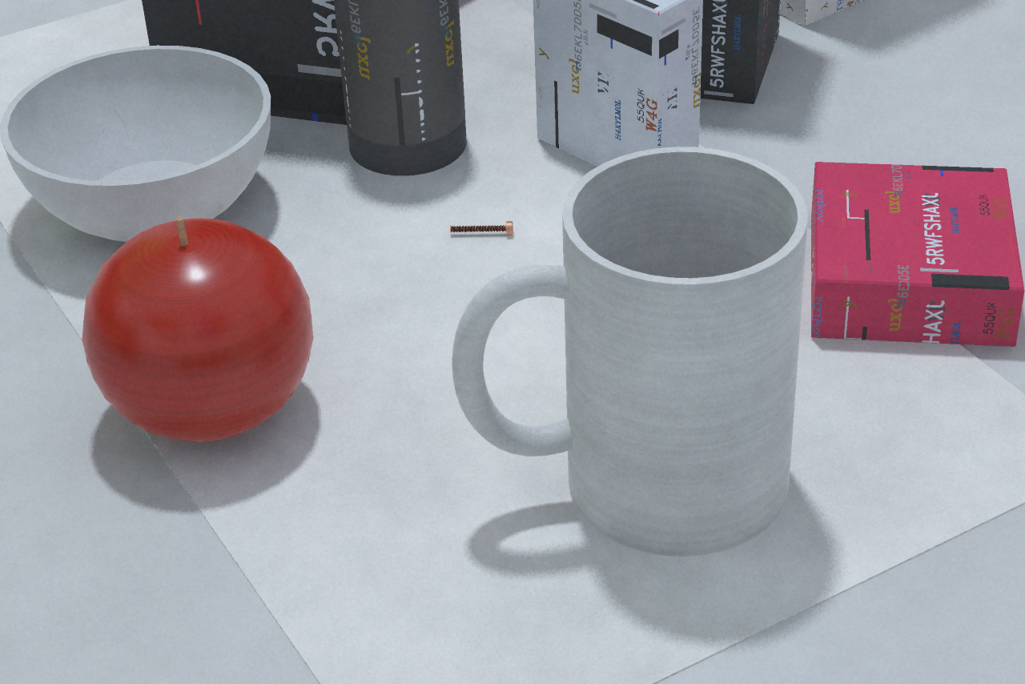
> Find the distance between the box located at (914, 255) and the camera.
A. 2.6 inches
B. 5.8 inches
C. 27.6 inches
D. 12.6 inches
C
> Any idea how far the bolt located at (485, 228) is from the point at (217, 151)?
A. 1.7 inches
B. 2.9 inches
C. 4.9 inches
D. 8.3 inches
C
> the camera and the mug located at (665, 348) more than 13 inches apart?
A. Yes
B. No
A
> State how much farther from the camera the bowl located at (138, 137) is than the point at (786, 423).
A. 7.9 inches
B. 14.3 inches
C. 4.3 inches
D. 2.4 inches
A
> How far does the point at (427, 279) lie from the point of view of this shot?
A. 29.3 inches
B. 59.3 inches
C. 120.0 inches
A
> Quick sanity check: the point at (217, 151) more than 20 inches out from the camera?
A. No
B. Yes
B
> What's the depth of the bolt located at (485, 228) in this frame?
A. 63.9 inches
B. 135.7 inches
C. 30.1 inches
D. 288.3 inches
C
